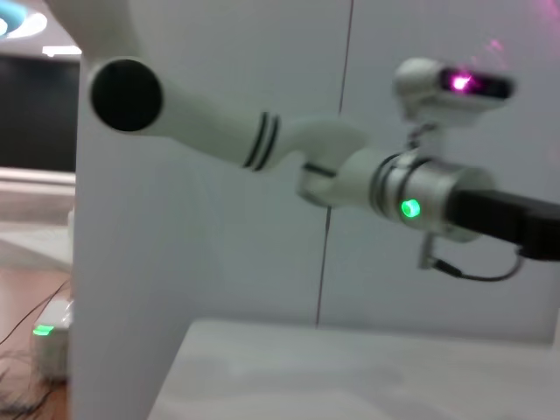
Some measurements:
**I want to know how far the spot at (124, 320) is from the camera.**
Approx. 78.5 cm

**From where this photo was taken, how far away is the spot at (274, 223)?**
Approx. 77.0 cm

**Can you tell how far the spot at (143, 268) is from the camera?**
Approx. 77.6 cm

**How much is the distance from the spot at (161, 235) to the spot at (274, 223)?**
Approx. 16.4 cm

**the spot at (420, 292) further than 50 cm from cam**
Yes

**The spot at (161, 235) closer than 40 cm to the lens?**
No

